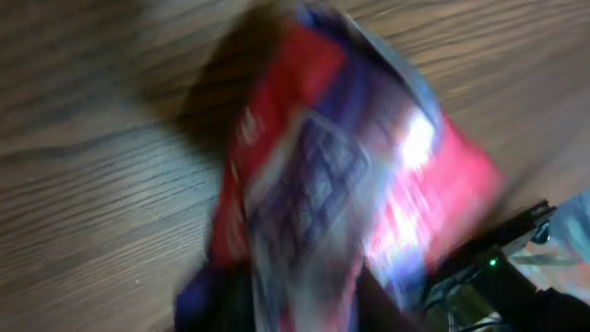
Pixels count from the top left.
Q: I'm trying to tell which is farther from the camera, the point at (147,65) or the point at (442,104).
A: The point at (442,104)
Q: How far is the point at (147,65) away from the point at (129,38)?
A: 0.01 m
Q: Now determine: the point at (172,156) or the point at (129,38), which is farther from the camera?
A: The point at (172,156)
